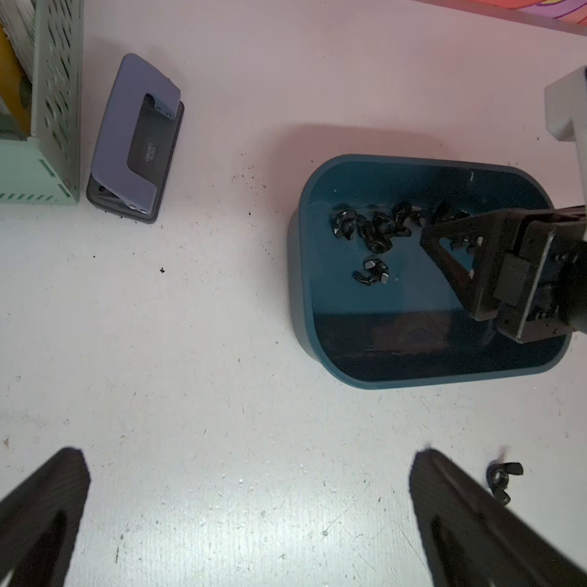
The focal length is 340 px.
Estimate the distance from the fingertips to the dark teal storage box seen at (301,292). (in millimeters) Answer: 163
